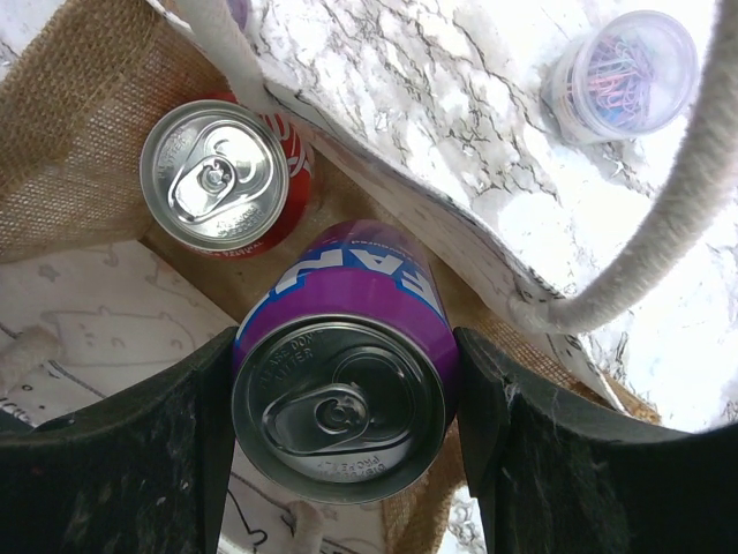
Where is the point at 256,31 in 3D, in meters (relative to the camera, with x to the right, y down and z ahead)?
(-0.066, -0.143, 0.261)

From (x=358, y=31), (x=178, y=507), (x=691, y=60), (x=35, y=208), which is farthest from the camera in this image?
(x=358, y=31)

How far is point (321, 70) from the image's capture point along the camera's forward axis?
0.874 ft

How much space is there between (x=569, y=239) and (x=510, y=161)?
0.210ft

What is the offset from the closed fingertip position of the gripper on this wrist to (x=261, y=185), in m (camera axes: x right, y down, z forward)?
(-0.033, -0.052, 0.016)

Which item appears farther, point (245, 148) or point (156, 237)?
point (156, 237)

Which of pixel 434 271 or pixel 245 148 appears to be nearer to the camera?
pixel 245 148

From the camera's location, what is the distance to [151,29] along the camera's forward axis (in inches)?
5.52

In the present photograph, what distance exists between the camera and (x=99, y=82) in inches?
5.31

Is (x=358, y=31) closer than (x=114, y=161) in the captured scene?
No

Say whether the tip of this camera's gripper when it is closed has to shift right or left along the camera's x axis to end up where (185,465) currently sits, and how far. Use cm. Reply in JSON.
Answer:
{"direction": "left", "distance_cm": 3.1}

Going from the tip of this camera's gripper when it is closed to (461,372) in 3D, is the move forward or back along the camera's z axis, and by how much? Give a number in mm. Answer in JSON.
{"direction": "back", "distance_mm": 25}

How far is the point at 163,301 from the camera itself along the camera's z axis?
236mm

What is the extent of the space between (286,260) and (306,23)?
13.9 centimetres

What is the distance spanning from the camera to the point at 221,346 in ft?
0.398

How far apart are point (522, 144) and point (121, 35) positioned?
223 millimetres

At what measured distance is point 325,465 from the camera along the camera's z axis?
0.111 metres

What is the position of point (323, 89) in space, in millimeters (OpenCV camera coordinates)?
(-28, -112, 268)

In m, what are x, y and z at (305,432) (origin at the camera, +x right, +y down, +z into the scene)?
(-0.016, 0.036, 0.108)

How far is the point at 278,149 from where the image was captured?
0.537 feet

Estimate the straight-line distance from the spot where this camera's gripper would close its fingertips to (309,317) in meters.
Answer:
0.047

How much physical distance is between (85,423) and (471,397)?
8.4 cm

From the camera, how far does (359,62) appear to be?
26.6 cm

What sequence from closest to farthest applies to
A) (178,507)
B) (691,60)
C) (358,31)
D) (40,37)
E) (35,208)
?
(178,507), (40,37), (35,208), (691,60), (358,31)

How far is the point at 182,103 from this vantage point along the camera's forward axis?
0.561 feet

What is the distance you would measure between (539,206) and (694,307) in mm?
132

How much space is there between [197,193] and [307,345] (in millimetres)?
90
